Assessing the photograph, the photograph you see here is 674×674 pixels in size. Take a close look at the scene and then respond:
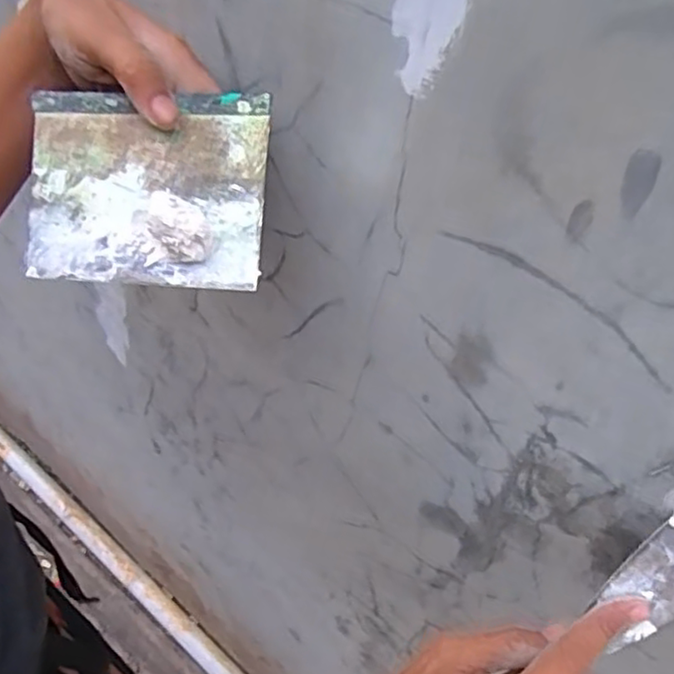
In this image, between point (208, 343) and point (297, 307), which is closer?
point (297, 307)

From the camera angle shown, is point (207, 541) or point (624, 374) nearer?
point (624, 374)

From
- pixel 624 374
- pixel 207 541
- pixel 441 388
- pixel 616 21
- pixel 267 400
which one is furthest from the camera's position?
pixel 207 541

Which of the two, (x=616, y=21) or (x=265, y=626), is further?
(x=265, y=626)

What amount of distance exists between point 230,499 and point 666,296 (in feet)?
1.764

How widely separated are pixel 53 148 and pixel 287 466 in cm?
30.7

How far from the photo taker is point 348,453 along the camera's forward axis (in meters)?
0.459

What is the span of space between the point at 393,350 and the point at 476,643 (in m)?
0.157

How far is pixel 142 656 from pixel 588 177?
124.4 cm

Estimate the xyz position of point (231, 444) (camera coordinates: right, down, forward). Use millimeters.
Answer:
(-100, 103, 605)

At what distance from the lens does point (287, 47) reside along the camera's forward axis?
306 millimetres

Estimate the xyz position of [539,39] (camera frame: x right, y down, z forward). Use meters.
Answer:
(0.065, -0.095, 0.228)

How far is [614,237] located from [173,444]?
0.570 metres

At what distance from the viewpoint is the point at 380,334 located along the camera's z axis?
0.366m

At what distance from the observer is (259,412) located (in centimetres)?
52.5

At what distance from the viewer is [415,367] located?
0.360 meters

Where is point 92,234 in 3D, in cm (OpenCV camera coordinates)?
(-11.9, -4.8, 32.0)

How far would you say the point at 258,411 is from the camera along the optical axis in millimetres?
527

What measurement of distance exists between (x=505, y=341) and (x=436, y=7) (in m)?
0.138

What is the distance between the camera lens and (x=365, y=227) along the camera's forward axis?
331mm

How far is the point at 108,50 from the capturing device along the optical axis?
30.9 centimetres

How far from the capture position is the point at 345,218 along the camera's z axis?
0.338 m

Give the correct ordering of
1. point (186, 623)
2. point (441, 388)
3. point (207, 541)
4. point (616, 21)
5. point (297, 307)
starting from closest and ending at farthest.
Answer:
point (616, 21), point (441, 388), point (297, 307), point (207, 541), point (186, 623)
